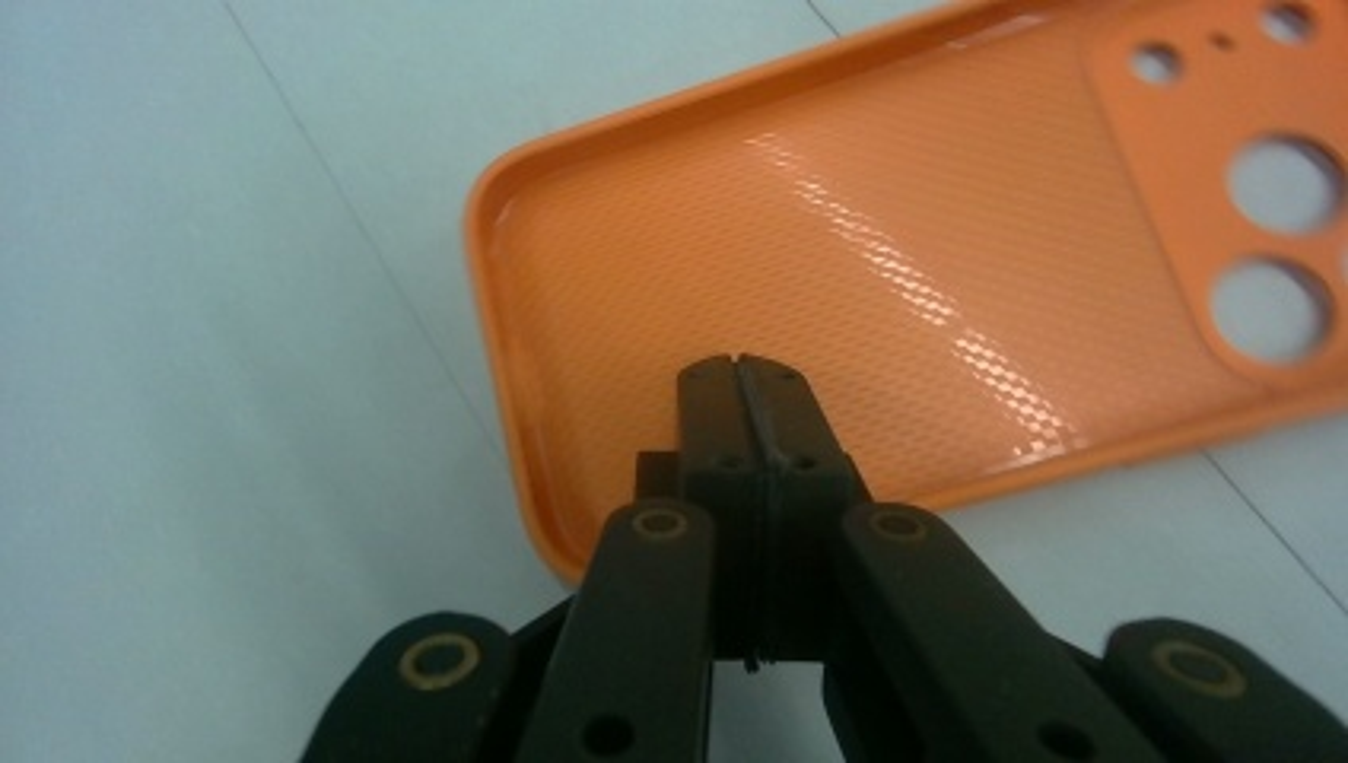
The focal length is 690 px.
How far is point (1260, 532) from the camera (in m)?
0.102
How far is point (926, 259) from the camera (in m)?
0.114
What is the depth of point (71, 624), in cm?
12.6
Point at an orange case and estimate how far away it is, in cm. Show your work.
Location: (920, 214)
Edges: (492, 350), (1227, 199)
Apparent size = sqrt((1227 - 492)^2 + (350 - 199)^2) = 750 px
Physical size: about 12.3 cm
Depth = focal length * physical size / apparent size = 690 * 12.3 / 750 = 11.3 cm
